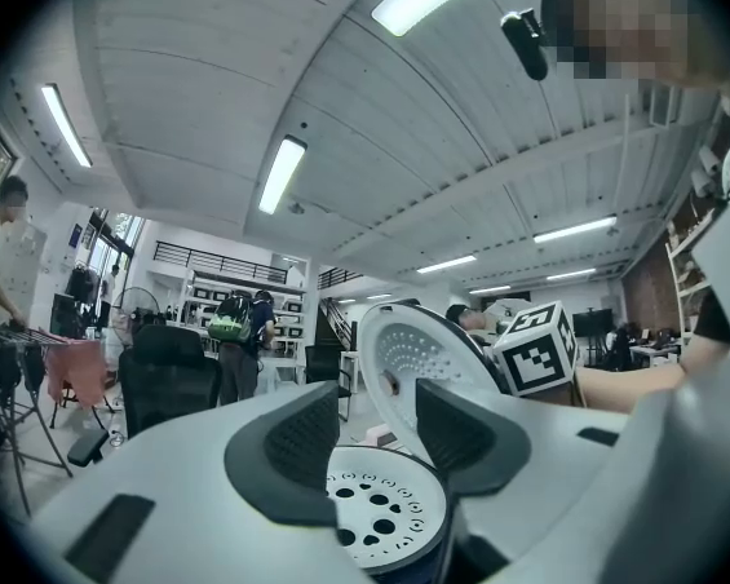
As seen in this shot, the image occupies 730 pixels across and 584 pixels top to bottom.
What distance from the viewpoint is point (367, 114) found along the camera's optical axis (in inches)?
48.64

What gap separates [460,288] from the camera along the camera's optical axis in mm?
4533

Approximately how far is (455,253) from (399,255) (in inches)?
45.33

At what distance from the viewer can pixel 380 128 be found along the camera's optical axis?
1366 mm

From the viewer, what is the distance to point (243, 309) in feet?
4.841

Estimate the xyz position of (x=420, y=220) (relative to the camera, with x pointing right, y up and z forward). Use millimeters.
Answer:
(727, 953, 2420)

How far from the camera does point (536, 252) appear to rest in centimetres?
300.0

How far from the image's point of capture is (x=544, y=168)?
120.4 cm

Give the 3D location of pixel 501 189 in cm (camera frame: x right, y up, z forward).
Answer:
(158.8, 121.1, 180.9)

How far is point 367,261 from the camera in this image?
14.494 ft

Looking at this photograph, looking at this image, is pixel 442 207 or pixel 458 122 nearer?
pixel 458 122

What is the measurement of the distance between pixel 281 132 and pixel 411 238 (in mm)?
2468

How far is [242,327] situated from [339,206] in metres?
1.922

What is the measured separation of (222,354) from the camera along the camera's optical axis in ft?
4.751

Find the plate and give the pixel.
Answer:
(380, 523)

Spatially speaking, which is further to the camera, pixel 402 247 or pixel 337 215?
pixel 402 247

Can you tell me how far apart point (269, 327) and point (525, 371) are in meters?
1.834

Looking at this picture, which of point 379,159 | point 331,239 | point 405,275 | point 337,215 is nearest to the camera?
point 379,159
